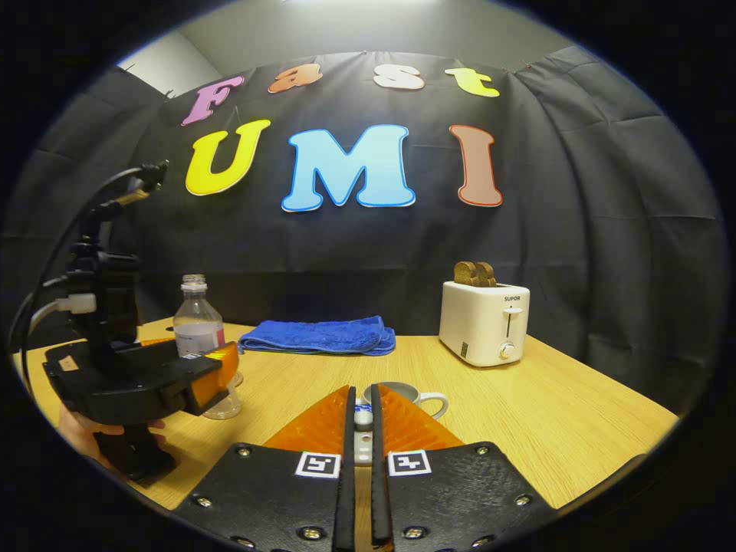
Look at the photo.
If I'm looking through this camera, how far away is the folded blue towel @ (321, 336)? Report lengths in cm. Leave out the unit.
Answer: 52.1
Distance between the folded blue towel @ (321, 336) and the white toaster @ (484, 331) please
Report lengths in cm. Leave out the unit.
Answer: 34.0
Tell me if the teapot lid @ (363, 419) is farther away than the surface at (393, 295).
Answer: No.
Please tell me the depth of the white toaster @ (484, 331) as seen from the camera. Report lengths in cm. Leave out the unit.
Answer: 39.0
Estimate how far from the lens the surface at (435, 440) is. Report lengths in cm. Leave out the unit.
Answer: 7.6
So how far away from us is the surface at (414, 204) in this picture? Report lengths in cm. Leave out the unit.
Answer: 62.6
